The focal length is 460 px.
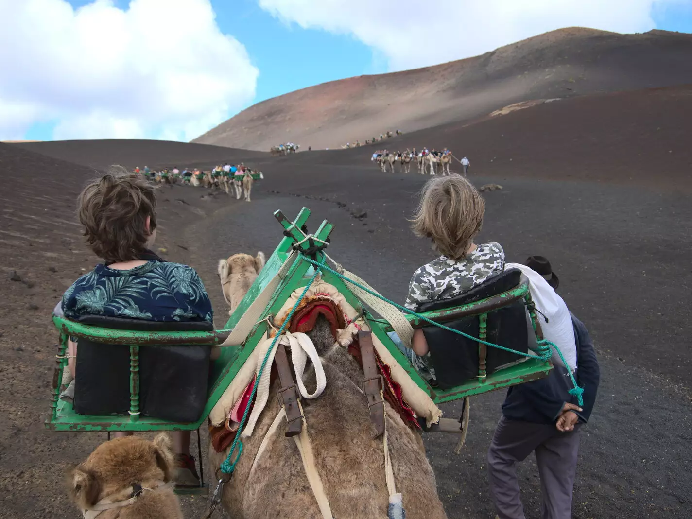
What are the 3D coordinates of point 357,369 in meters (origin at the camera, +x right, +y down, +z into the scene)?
(0.05, 0.50, 2.11)

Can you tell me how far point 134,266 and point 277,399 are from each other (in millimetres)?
947

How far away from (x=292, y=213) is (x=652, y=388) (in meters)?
14.5

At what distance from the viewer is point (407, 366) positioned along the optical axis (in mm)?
2305

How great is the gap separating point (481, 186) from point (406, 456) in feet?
64.5

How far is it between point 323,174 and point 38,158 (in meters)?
16.9

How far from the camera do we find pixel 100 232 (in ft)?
7.16

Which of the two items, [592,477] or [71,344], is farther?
[592,477]

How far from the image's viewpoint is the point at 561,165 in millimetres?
23705

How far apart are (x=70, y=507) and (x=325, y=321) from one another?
279 cm

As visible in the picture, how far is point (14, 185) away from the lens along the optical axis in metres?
13.3

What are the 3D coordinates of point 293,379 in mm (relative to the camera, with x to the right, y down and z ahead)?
(-227, 515, 1982)

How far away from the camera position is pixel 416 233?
2.66 m

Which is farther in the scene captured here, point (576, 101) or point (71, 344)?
point (576, 101)

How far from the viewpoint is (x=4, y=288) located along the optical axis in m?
6.63

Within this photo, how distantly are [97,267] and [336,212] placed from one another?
53.6 ft

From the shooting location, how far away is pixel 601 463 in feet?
13.6

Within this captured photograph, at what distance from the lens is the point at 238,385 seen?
2.19m

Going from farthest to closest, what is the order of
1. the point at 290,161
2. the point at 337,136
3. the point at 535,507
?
the point at 337,136 → the point at 290,161 → the point at 535,507

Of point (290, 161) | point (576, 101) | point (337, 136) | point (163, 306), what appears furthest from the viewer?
point (337, 136)

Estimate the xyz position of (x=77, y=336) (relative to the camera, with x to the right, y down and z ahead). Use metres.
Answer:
(-1.15, 0.33, 1.97)

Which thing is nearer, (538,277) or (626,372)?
(538,277)

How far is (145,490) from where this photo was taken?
1914 millimetres
